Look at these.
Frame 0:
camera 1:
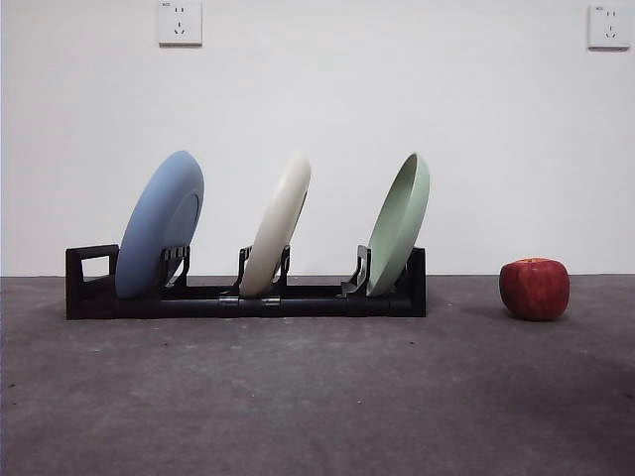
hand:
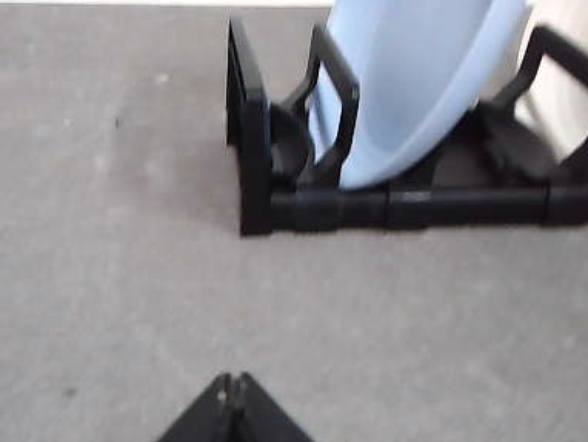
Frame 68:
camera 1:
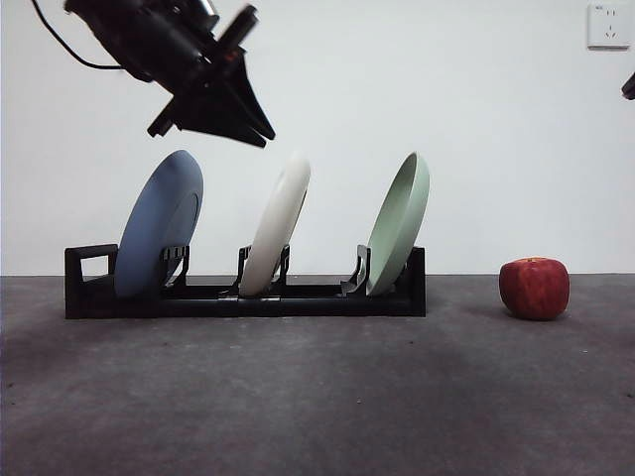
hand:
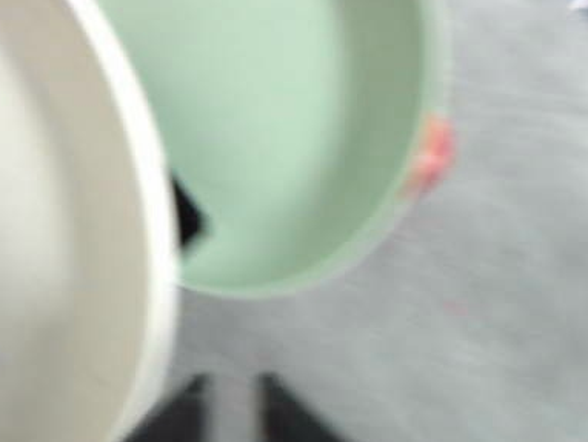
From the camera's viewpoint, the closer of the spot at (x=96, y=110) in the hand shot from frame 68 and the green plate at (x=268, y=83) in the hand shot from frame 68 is the spot at (x=96, y=110) in the hand shot from frame 68.
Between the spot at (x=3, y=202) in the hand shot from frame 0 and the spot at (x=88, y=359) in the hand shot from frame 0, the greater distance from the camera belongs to the spot at (x=3, y=202) in the hand shot from frame 0.
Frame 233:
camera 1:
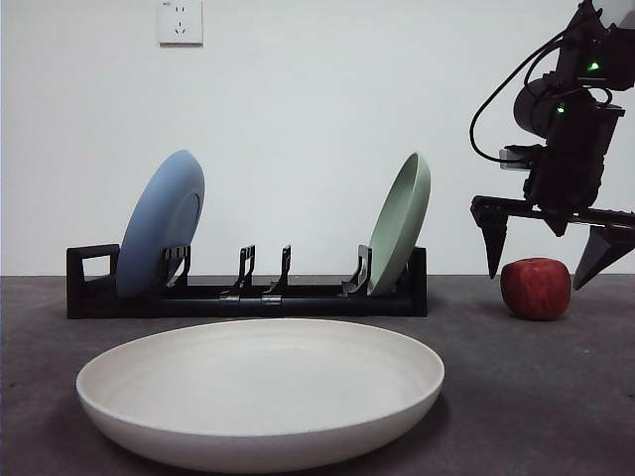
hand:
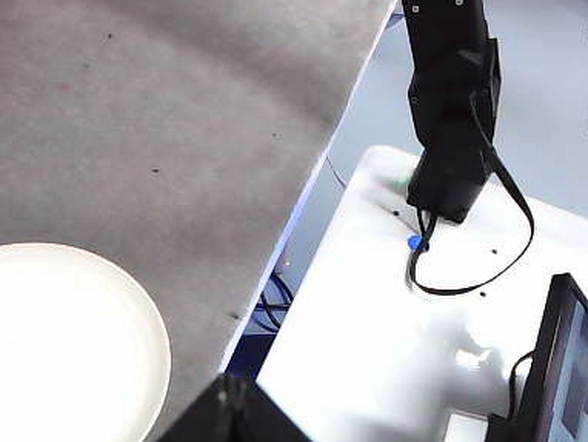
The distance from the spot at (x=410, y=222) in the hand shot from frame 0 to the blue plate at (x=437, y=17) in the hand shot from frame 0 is 11 cm.
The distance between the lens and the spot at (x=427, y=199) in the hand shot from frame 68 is 50 cm.
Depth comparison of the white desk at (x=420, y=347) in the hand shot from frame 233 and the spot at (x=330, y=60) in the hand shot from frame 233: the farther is the spot at (x=330, y=60) in the hand shot from frame 233.
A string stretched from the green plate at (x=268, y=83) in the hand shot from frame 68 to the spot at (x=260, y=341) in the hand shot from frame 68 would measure 14 cm.
